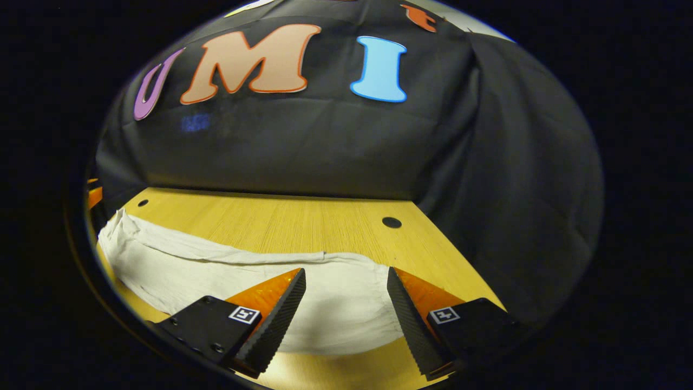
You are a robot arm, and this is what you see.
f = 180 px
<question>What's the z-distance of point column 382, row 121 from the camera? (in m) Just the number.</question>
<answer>0.406</answer>
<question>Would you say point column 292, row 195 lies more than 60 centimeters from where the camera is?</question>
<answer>No</answer>
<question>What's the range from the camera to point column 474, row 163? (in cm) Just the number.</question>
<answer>57.0</answer>
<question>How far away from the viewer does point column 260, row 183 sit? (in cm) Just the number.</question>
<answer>45.0</answer>
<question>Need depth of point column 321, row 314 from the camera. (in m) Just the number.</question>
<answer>0.182</answer>
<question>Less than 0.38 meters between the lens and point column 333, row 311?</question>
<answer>Yes</answer>
